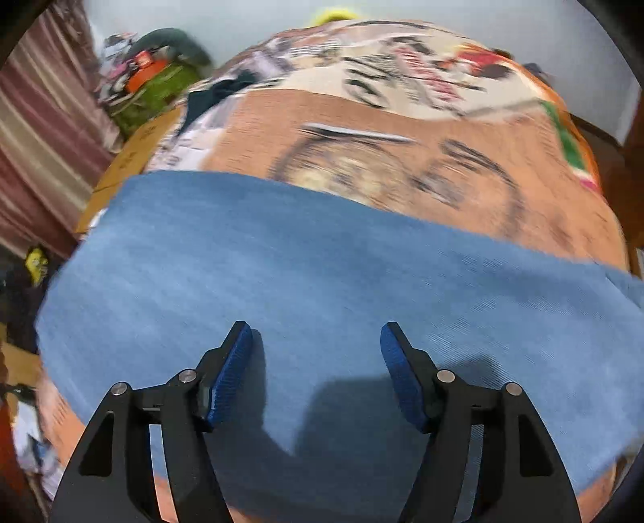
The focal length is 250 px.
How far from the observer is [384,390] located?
95 mm

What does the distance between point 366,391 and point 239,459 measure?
6.7 centimetres

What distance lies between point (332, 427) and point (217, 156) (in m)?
0.26

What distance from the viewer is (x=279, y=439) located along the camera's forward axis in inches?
3.47

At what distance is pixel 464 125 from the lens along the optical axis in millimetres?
218

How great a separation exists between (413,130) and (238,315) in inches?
10.36

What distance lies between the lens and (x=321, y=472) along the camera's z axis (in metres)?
0.08

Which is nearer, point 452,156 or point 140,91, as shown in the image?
point 452,156

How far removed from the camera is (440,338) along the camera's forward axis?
4.01 inches

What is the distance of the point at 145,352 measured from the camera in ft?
0.35

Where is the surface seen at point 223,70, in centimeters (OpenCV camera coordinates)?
(-27.6, -59.5, 53.9)

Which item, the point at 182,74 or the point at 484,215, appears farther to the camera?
the point at 182,74

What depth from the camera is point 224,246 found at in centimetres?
14.9

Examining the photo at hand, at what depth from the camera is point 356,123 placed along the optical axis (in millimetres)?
243

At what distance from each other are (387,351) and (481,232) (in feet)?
0.39

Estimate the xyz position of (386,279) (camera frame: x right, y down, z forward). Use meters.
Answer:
(0.037, 0.007, 0.125)

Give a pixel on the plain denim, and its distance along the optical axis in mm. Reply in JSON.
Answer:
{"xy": [281, 282], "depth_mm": 132}
